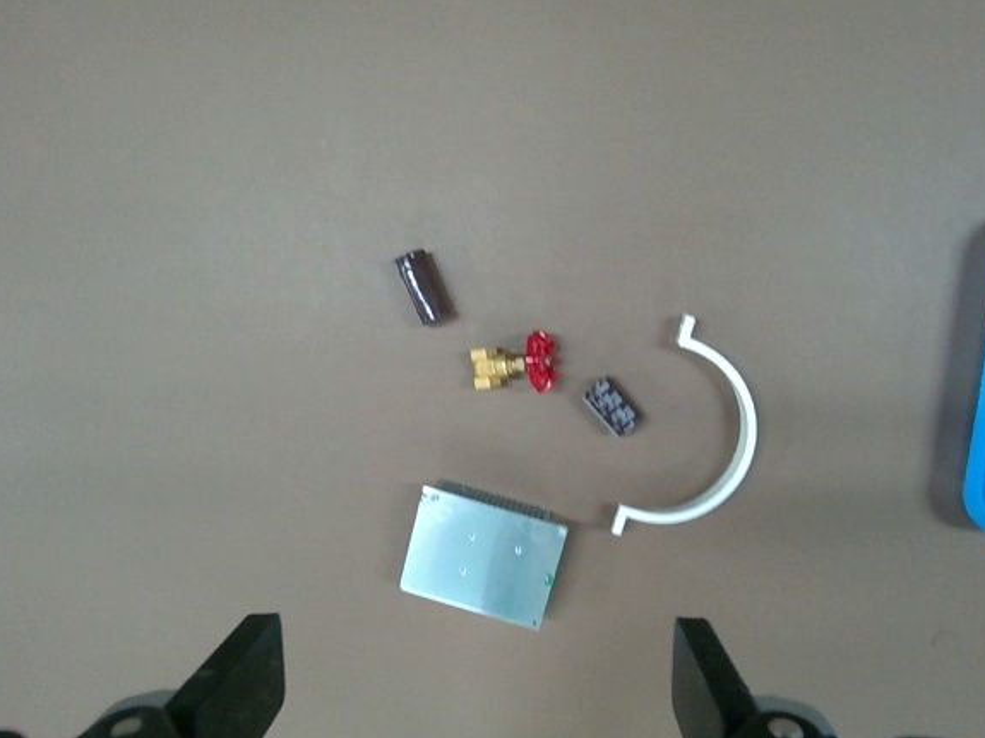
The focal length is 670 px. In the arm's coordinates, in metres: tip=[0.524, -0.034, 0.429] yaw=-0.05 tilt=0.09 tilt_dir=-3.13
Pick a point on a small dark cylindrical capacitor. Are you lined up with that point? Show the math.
Small dark cylindrical capacitor: pixel (417, 267)
Spot straight below the gripper: (554, 426)
Gap right in the image ≈ -0.113 m
Gap up in the image ≈ 0.140 m
Image right, in the arm's axes = (cos(yaw), sin(yaw)) = (cos(-0.05), sin(-0.05)) = (0.999, -0.050)
Image up, in the arm's axes = (-sin(yaw), cos(yaw)) = (0.050, 0.999)
Move = gap right × image right + gap up × image up = -0.113 × (0.999, -0.050) + 0.140 × (0.050, 0.999) = (-0.106, 0.146) m
Goal = tip + move = (0.524, -0.034) + (-0.106, 0.146) = (0.418, 0.112) m
Distance to move = √((-0.106)² + 0.146²) = 0.180 m
Lined up (within 0.02 m)? 0.180 ≥ 0.02, so no
